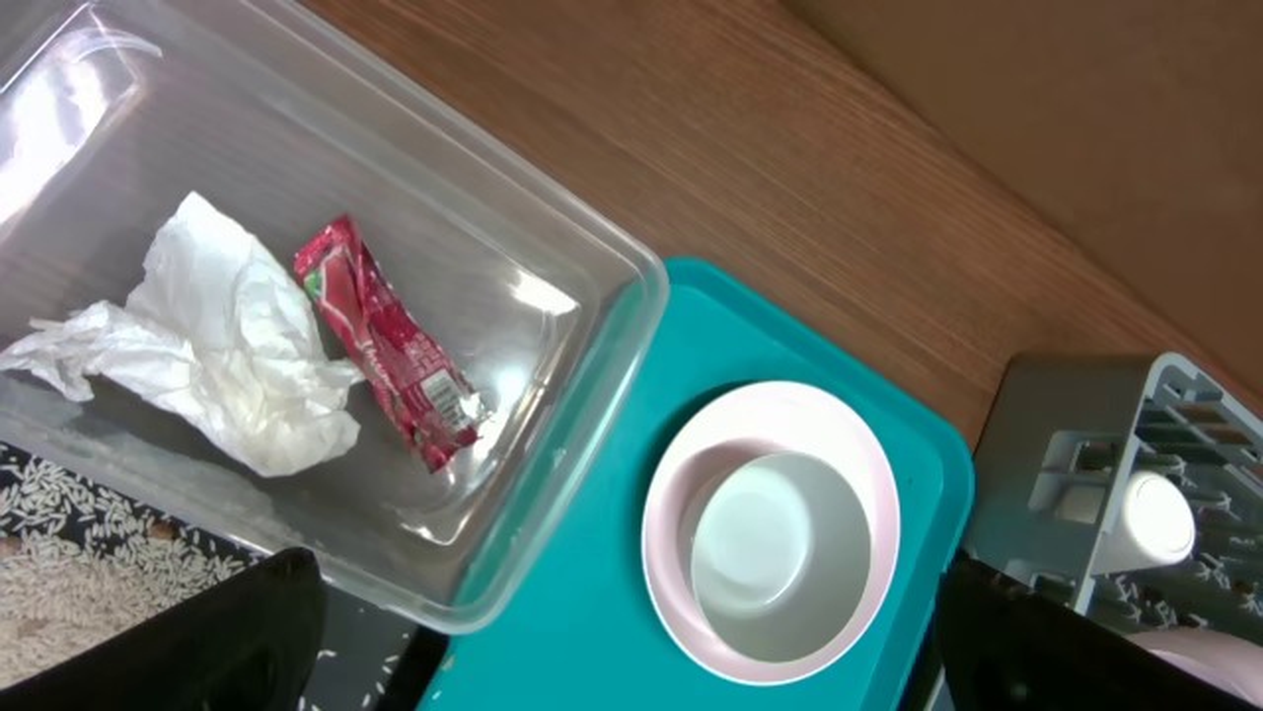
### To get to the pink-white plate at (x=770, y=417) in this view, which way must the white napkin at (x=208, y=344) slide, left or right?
right

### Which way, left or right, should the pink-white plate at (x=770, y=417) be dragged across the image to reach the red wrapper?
left

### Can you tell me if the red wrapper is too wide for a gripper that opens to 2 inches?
no

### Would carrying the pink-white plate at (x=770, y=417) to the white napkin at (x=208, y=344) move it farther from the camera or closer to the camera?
closer

